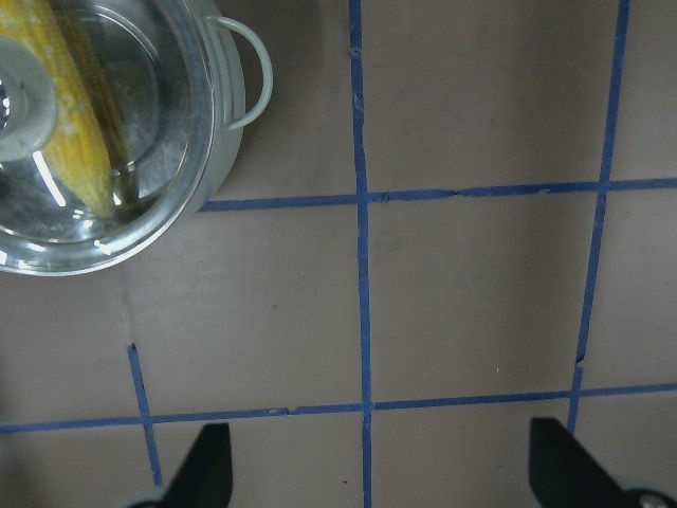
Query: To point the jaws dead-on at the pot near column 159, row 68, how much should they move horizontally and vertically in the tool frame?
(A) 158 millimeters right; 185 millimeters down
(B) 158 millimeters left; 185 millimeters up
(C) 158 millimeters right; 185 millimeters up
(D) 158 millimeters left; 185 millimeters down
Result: (B) 158 millimeters left; 185 millimeters up
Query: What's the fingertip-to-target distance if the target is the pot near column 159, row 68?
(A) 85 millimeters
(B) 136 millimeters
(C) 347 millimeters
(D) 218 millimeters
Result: (C) 347 millimeters
